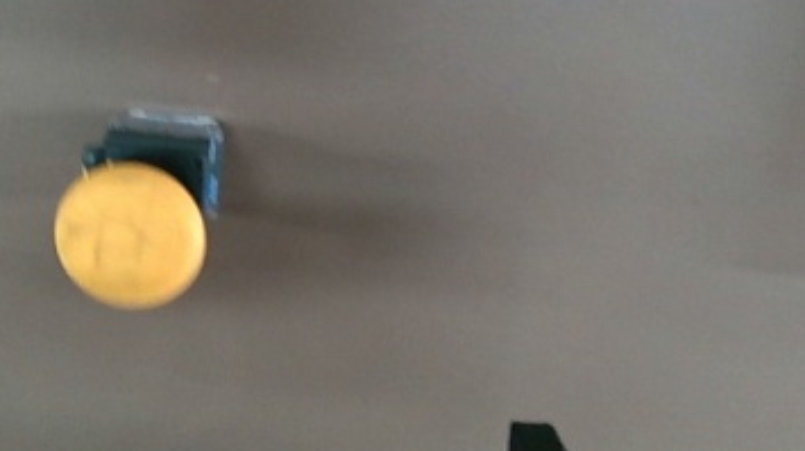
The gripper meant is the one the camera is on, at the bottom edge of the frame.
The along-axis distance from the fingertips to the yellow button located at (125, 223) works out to 6.8 cm.
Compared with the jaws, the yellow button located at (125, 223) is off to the left.
